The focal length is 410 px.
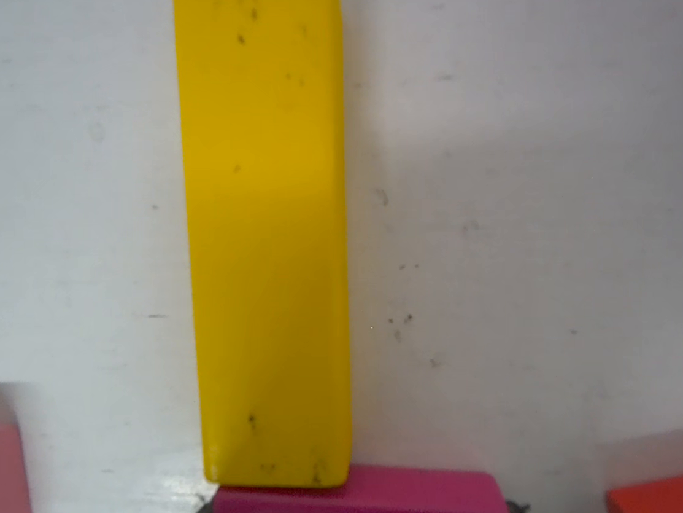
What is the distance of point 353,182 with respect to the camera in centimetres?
9.2

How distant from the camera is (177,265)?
9.6 centimetres

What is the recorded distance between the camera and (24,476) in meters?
0.101

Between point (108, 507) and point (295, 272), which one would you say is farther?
point (108, 507)

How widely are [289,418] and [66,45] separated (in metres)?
0.089

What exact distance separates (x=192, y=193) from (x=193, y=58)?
0.023 m

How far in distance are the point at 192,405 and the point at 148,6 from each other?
83mm

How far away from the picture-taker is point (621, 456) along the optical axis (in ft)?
0.289

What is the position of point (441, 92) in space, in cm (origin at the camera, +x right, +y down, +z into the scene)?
(2.1, -3.2, 8.9)

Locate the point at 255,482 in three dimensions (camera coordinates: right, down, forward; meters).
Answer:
(-0.018, 0.043, 0.082)

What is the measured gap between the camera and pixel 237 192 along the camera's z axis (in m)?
0.080

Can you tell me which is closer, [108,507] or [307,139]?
[307,139]

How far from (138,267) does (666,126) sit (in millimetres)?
117

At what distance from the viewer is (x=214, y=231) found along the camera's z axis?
0.081 m

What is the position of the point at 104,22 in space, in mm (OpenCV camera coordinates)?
(-51, -47, 94)

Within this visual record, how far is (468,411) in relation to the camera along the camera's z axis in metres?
0.091

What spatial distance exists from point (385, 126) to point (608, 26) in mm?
47

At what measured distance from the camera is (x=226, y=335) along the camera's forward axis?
0.082 m

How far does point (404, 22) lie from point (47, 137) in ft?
0.269

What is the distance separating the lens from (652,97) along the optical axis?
85 mm
